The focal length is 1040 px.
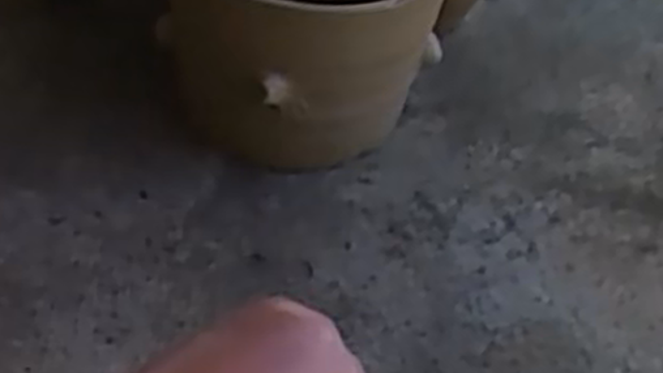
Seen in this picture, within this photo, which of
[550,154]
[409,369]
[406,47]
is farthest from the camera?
[550,154]

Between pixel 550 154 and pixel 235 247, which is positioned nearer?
pixel 235 247

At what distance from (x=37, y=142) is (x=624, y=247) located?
0.66 meters

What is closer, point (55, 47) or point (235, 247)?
point (235, 247)

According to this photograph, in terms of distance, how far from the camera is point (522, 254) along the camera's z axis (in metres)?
1.11

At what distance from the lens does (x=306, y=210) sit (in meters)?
1.11

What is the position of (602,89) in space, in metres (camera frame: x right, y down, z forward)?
(0.349, -0.126, 1.374)

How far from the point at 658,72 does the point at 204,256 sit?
0.70 metres

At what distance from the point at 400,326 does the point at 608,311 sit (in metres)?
0.21

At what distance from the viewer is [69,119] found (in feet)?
4.06

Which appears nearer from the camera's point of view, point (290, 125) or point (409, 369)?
point (409, 369)

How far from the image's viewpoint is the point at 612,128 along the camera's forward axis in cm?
130.7

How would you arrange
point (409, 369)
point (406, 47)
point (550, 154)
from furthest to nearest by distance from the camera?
point (550, 154) > point (406, 47) > point (409, 369)

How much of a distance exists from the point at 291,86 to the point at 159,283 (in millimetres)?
239

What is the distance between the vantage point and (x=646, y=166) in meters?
1.26

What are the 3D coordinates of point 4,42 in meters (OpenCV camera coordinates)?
(-0.436, -0.192, 1.356)

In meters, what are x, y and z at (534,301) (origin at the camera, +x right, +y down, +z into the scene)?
(0.201, 0.115, 1.060)

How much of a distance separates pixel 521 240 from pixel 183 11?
0.43 meters

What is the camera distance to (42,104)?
127.3 centimetres

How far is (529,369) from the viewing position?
1.00m

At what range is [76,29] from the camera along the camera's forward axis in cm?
129.6

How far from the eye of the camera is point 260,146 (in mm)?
1130

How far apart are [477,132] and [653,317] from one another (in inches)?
12.57
